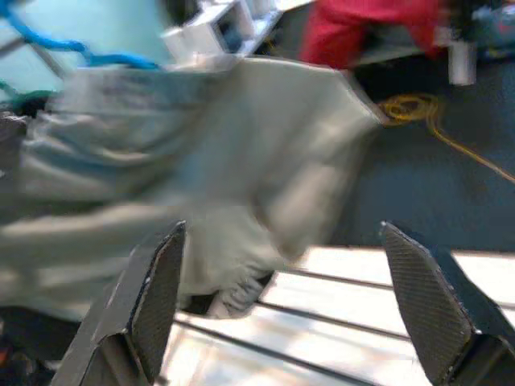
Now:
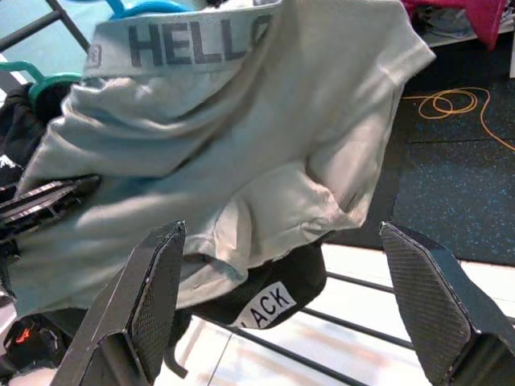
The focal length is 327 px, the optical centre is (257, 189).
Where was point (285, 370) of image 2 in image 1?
[264, 370]
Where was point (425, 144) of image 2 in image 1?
[384, 148]
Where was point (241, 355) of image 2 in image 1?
[221, 360]
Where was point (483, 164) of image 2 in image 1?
[435, 163]
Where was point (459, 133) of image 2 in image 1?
[414, 136]
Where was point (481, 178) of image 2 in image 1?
[434, 176]
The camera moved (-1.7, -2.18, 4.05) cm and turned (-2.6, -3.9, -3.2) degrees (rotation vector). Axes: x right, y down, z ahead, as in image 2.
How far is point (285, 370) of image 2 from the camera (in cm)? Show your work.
Match in image 1: (264, 370)
Lens distortion: small
Without the rotation = (264, 370) rotated by (2.6, 3.9, 3.2) degrees = (276, 352)
Parallax in y = 352 - 370 = -18 px
Pixels from centre = 352 - 189 = 163 px
Depth = (focal length × move down - pixels from centre × move ahead) / parallax = (327 × (-2.18) - 163 × 4.05) / (-18) = (-712.86 - 660.15) / (-18) = -1373.01 / (-18) = 76.3 cm
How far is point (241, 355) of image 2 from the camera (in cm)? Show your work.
Match in image 1: (221, 360)
Lens distortion: small
Without the rotation = (221, 360) rotated by (2.6, 3.9, 3.2) degrees = (235, 339)
Parallax in y = 339 - 355 = -16 px
Pixels from centre = 339 - 189 = 150 px
Depth = (focal length × move down - pixels from centre × move ahead) / parallax = (327 × (-2.18) - 150 × 4.05) / (-16) = (-712.86 - 607.5) / (-16) = -1320.36 / (-16) = 82.5 cm
